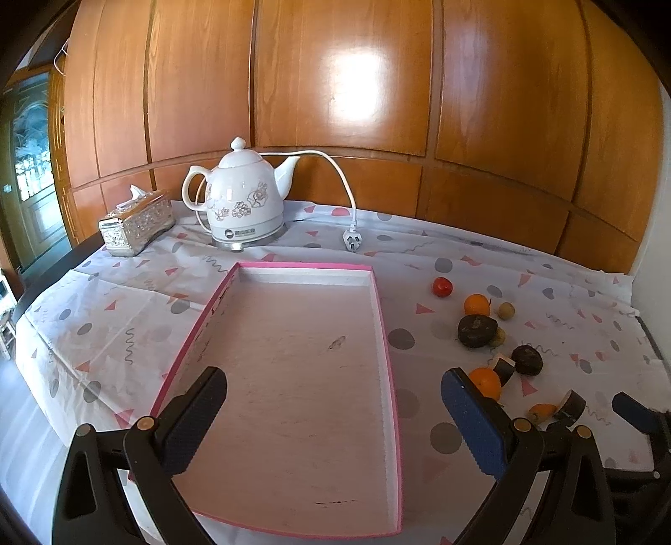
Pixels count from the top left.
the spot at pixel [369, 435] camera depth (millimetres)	181
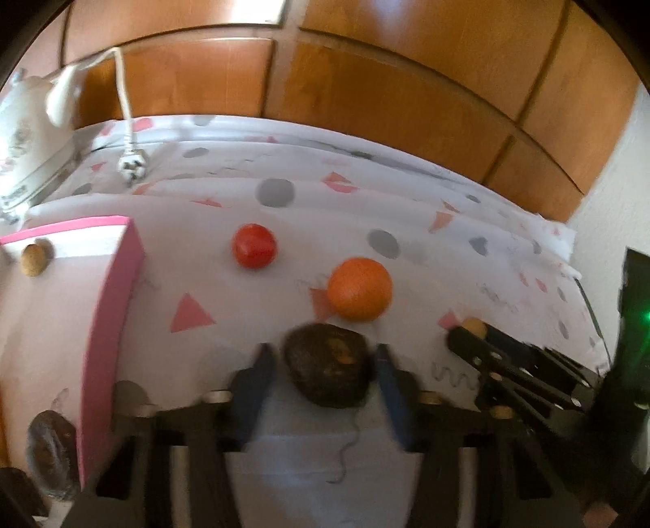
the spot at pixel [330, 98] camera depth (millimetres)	261
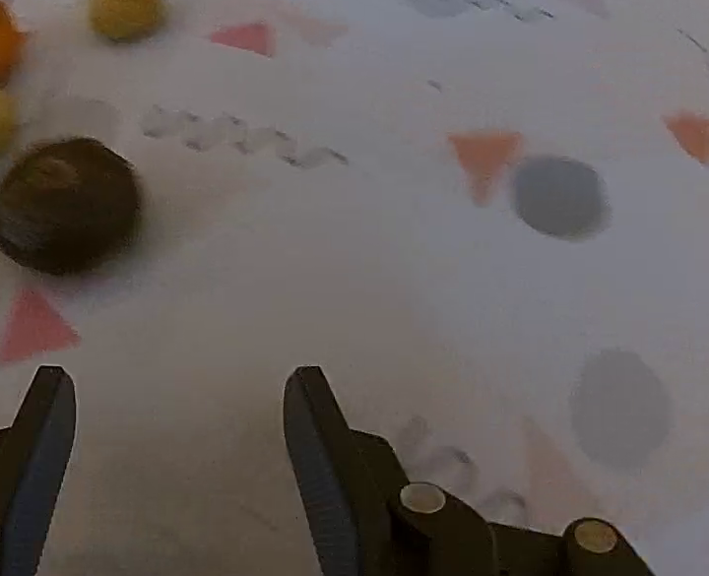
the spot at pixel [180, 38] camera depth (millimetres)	201
